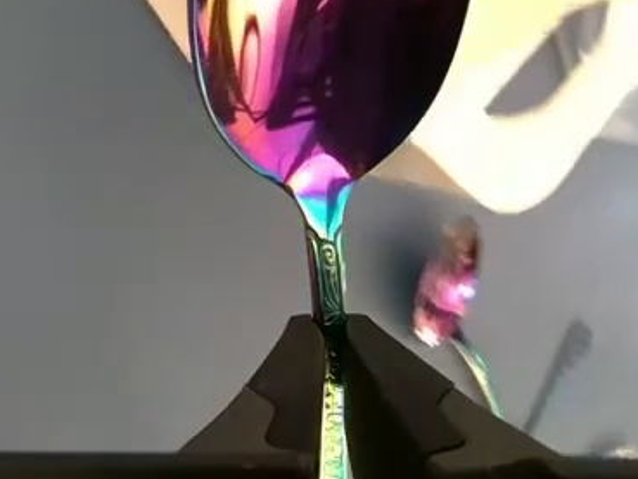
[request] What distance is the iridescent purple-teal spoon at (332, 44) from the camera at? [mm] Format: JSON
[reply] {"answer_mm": 88}
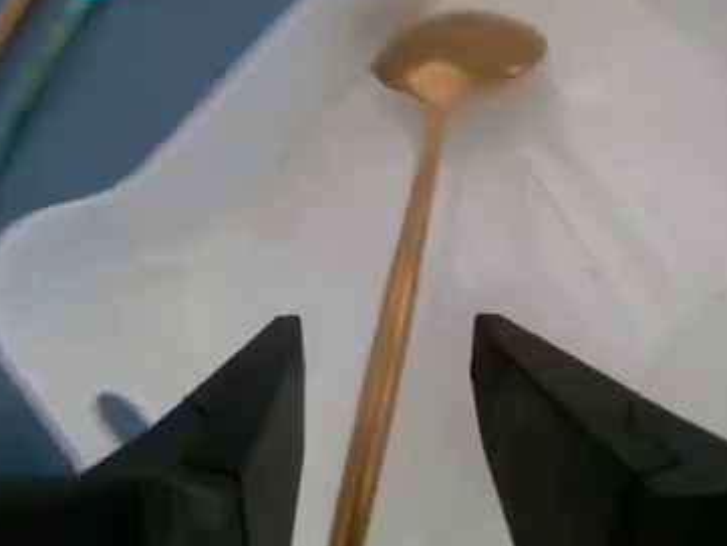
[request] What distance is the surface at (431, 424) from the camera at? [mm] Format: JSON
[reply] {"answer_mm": 203}
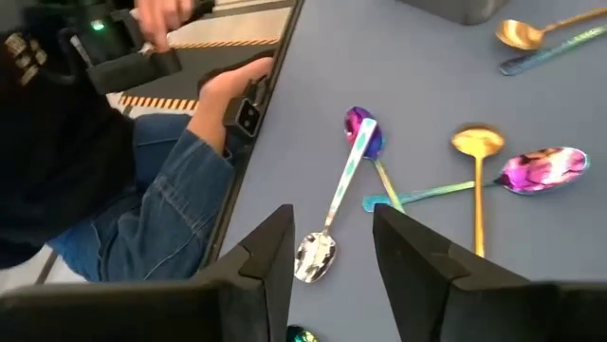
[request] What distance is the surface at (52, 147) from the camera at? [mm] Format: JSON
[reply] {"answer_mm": 427}
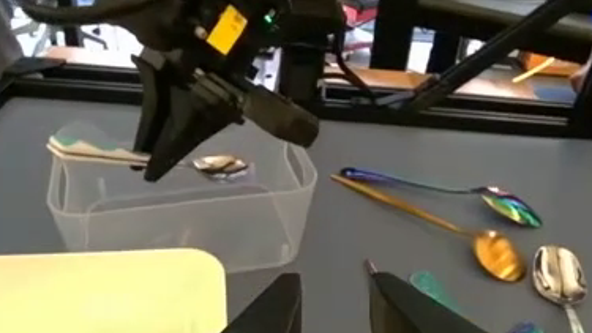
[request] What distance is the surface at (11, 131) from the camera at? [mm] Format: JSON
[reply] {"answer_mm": 564}
